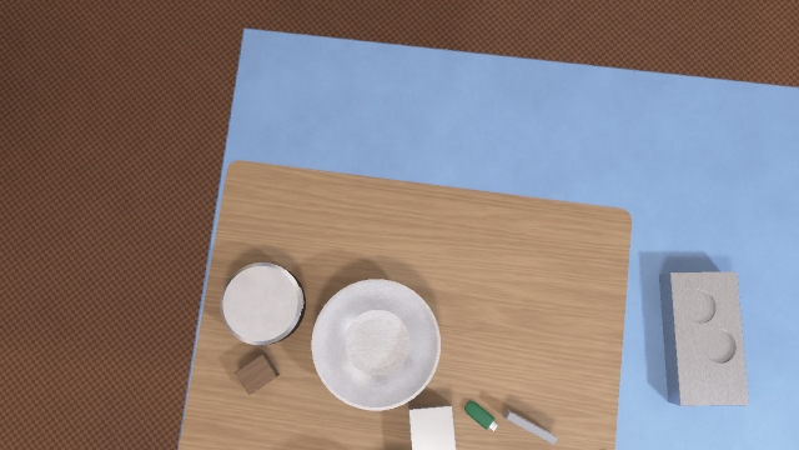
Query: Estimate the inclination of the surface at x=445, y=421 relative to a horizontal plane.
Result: 0°.
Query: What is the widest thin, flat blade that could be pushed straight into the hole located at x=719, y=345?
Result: 0.035 m.
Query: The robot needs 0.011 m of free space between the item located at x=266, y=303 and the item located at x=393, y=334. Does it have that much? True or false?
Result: True.
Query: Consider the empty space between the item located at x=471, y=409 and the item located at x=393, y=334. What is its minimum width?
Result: 0.058 m.
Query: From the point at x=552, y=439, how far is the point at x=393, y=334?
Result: 0.192 m.
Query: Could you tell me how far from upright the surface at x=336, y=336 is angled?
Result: 47°.
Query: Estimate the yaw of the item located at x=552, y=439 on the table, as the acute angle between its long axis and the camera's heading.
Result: 63°.
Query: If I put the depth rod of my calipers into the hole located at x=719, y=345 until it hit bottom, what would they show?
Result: 0.005 m.
